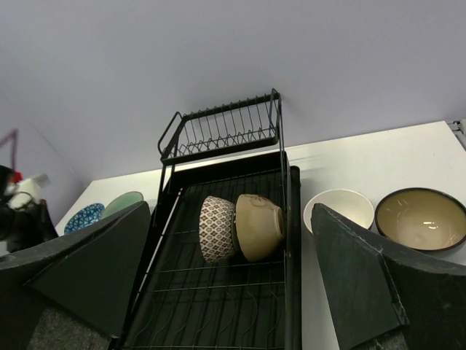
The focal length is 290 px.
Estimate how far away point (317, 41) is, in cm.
60.2
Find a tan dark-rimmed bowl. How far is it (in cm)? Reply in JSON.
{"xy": [419, 218], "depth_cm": 45.8}
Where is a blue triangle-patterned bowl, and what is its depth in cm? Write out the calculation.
Position in the image: (89, 214)
Edge pixels: (65, 225), (104, 208)
Size in pixels = sqrt((104 - 65)**2 + (225 - 208)**2) = 43 px
True size ~ 10.9 cm
Distance from the camera = focal length * true size / size in pixels = 290 * 10.9 / 43 = 73.5 cm
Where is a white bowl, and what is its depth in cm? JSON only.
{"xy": [350, 203], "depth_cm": 51.7}
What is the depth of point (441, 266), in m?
0.069
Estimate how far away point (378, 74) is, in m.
0.621
